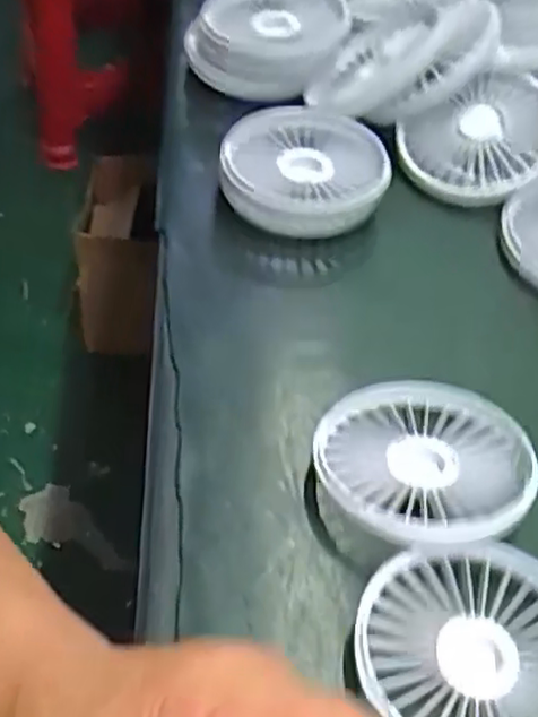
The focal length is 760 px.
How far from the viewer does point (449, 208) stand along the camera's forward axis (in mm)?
459

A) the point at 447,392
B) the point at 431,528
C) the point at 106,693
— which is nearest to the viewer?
the point at 106,693

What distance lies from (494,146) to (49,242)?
1.01 meters

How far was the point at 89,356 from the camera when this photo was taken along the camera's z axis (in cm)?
125.3

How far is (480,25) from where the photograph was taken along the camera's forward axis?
1.629 ft

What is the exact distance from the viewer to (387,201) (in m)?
0.45

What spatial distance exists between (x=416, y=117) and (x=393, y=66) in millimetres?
32

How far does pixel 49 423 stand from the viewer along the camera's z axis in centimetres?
118.3

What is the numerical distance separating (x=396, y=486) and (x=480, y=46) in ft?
0.96

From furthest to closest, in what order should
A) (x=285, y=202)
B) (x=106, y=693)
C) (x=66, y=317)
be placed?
(x=66, y=317) > (x=285, y=202) > (x=106, y=693)

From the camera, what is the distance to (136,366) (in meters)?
1.24

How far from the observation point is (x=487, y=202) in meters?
0.46

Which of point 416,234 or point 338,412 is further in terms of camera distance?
point 416,234

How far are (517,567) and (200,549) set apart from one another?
0.410ft

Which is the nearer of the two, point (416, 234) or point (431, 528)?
point (431, 528)

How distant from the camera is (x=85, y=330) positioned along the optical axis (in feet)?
4.09

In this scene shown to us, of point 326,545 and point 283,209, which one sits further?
point 283,209

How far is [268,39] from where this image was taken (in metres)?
0.51

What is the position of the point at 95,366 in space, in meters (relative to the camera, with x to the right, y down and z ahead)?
(-0.286, 0.018, 1.249)

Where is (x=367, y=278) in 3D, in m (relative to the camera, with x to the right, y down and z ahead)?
(0.054, -0.041, 0.440)

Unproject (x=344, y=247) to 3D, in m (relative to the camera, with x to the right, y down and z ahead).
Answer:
(0.040, -0.057, 0.433)

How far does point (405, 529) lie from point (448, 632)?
1.61 inches

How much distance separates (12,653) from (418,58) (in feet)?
1.31
